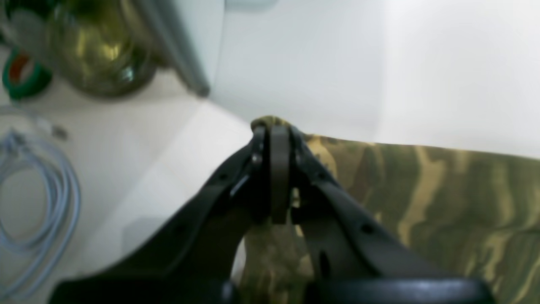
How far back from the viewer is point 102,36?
0.749 feet

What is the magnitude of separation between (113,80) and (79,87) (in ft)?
0.140

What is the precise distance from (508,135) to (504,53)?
9.1cm

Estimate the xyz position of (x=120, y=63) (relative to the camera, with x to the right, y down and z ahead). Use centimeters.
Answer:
(-15.4, -9.0, 22.7)

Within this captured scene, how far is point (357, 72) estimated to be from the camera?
23.8 cm

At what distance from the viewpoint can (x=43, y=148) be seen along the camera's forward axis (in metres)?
0.235

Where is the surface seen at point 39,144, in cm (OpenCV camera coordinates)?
(-24.6, -1.0, 23.6)

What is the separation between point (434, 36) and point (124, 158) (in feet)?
1.141

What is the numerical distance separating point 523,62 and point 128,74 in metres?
0.408

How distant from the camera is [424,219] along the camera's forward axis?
0.619 feet

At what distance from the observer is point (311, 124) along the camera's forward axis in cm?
22.8

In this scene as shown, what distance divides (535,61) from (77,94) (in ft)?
1.600

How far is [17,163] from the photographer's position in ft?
0.757

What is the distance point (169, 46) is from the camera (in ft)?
0.528

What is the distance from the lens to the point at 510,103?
0.730ft

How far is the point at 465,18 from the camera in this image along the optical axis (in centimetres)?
24.7

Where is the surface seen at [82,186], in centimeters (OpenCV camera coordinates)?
(-18.9, 3.2, 22.4)

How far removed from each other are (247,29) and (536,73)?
12.07 inches
